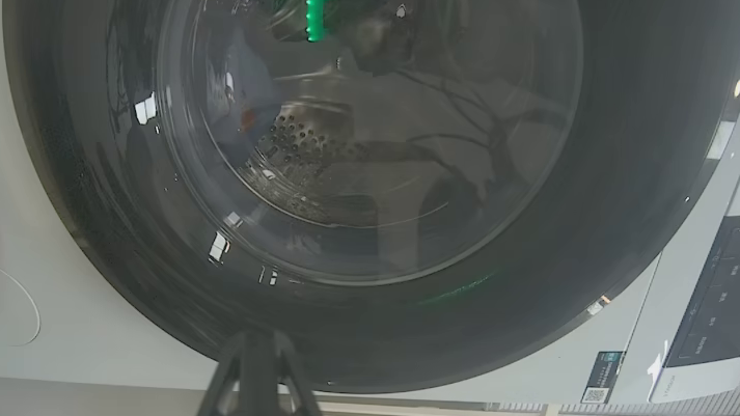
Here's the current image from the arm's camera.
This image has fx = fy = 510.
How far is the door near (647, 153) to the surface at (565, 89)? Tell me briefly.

roughly 63 millimetres

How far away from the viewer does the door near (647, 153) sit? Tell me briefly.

The camera is 349 millimetres from the door near (647, 153).

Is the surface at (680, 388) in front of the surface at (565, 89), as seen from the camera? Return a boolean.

False

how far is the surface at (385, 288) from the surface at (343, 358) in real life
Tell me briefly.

Around 67 millimetres, point to point.

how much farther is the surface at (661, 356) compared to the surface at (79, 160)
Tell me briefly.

That's about 139 millimetres.

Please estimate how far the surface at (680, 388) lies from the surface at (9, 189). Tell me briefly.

Somewhere around 626 millimetres.

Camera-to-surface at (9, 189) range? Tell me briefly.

Maybe 385 millimetres.

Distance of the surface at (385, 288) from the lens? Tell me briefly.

I'd estimate 412 millimetres.

